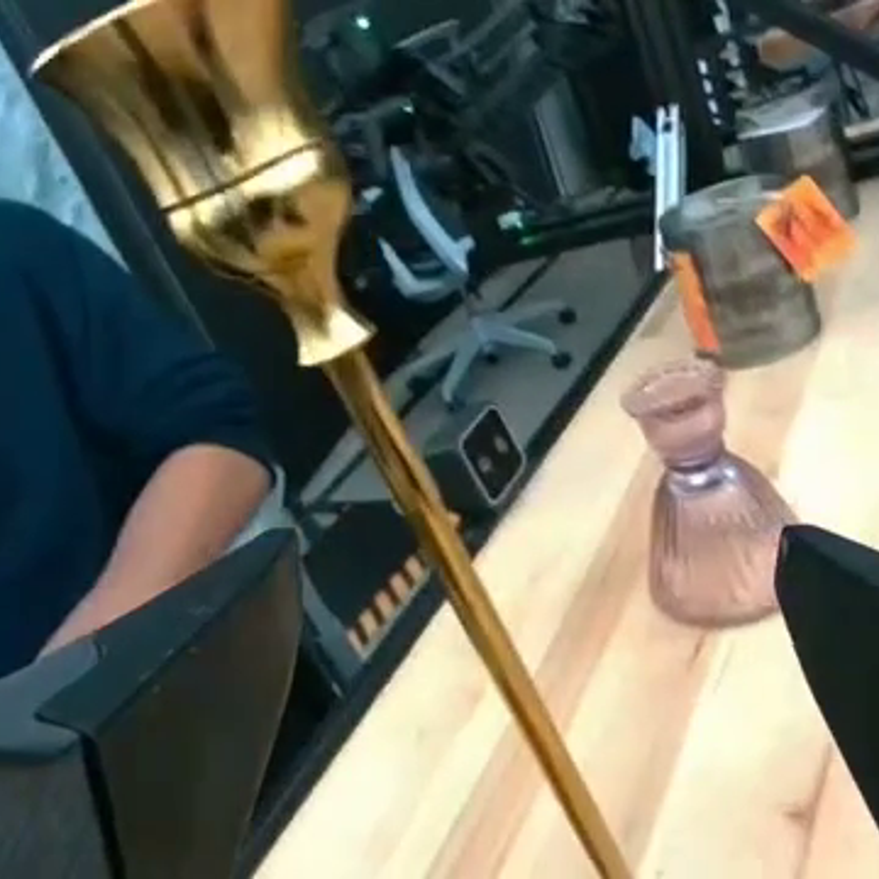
**Question:** Compared with panning left, does panning the camera right carry less or more chance of the orange tag @ <806, 228> blocking the middle of the view?
**Answer:** More

**Question:** With the camera held level facing south, which way from centre lies the gold holder @ <177, 69>, west or east?
**Answer:** East

